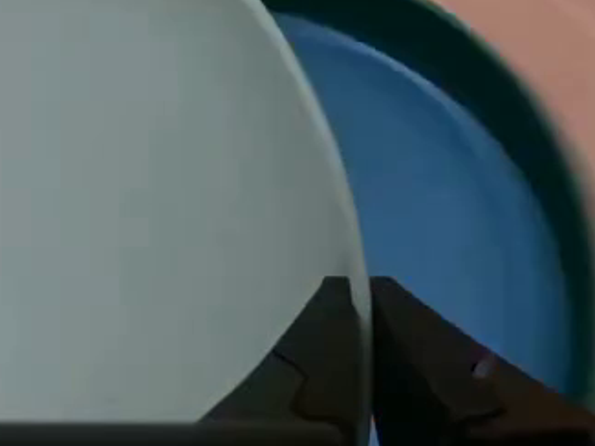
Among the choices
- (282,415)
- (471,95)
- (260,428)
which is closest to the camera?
(260,428)

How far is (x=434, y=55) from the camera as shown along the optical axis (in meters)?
0.20

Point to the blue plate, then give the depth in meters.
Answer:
[460,214], 0.212 meters

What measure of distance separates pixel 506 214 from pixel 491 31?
0.08 metres

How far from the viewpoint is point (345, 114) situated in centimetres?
21.5

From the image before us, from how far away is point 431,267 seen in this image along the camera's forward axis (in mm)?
216

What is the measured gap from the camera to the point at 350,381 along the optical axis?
0.07m

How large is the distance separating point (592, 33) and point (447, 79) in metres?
0.07

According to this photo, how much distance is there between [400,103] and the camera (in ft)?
0.69

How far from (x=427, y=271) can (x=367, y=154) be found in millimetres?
48

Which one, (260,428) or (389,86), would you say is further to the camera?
(389,86)

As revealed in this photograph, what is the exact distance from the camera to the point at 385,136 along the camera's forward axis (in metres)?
0.21

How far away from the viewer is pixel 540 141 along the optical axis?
7.68 inches

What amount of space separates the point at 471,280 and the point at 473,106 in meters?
0.06

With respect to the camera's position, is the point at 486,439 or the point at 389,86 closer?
the point at 486,439

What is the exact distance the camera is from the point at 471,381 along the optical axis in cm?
6.7

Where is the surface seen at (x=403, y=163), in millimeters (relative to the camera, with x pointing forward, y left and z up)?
(214, -38, 22)

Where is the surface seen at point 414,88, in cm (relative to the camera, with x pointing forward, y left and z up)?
(20.8, -4.1, 4.8)
